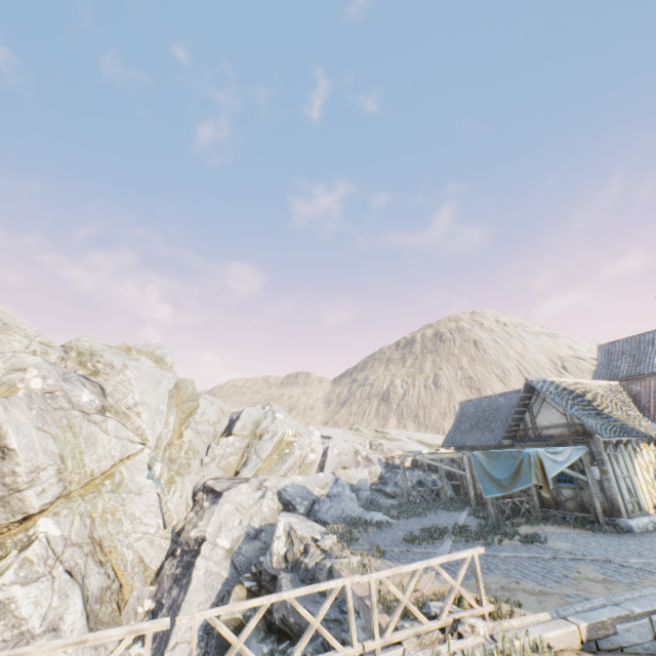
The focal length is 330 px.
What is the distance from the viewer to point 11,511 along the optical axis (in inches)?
508

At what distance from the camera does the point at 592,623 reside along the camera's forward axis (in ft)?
20.7

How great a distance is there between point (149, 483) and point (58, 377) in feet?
24.2

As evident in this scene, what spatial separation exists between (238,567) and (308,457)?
8953 millimetres

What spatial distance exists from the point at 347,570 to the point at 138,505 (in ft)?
38.8

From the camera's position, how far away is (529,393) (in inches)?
664

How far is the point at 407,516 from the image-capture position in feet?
58.4

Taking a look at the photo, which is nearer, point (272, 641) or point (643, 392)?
point (272, 641)

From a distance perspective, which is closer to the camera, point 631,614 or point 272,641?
point 631,614

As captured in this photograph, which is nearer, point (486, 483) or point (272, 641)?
point (272, 641)

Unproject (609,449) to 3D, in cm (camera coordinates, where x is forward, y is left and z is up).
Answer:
(1394, -1196, -516)

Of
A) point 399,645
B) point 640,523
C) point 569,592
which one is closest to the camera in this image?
point 399,645

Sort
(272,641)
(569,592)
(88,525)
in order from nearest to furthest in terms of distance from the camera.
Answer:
(569,592) → (272,641) → (88,525)

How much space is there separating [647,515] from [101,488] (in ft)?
78.5

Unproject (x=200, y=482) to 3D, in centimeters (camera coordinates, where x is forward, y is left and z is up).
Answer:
(1933, 752, -909)

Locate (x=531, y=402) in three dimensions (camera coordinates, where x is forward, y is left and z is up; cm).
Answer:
(1703, -1056, -386)

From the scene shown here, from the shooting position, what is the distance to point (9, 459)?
13.6 meters

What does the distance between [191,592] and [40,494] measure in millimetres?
7527

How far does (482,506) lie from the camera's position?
17.6 metres

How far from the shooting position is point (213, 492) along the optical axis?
18.3 metres

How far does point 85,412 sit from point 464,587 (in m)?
18.5

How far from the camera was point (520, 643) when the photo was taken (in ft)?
18.1

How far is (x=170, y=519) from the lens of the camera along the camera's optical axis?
1675cm
